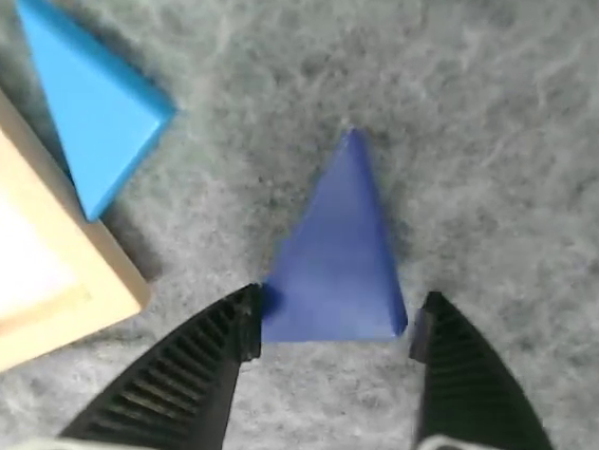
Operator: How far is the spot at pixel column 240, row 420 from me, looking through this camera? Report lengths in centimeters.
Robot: about 15.1 centimetres
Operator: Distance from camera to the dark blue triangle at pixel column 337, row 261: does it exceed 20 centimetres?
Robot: no
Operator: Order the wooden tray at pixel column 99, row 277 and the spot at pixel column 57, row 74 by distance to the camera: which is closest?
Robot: the spot at pixel column 57, row 74
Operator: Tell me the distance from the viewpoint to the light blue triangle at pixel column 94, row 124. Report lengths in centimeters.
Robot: about 9.6 centimetres
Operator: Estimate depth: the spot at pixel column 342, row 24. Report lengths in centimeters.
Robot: about 9.3 centimetres
